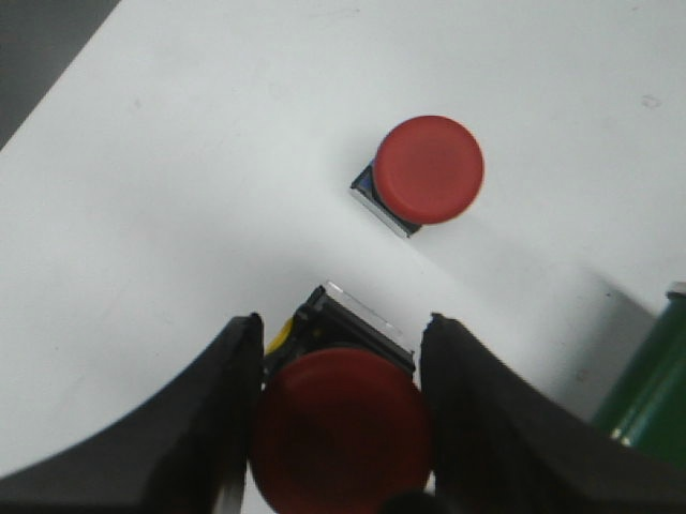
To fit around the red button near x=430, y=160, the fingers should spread 1.5 in.
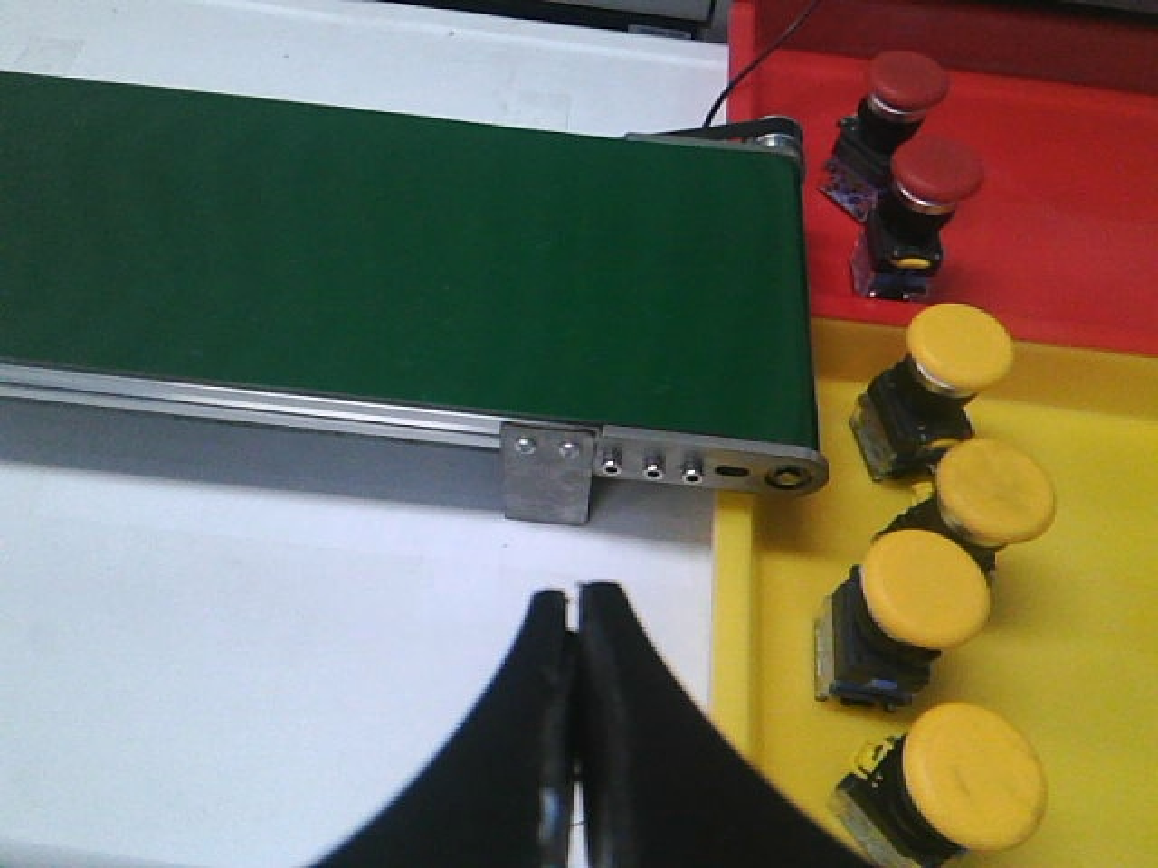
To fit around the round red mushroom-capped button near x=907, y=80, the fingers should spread 1.4 in.
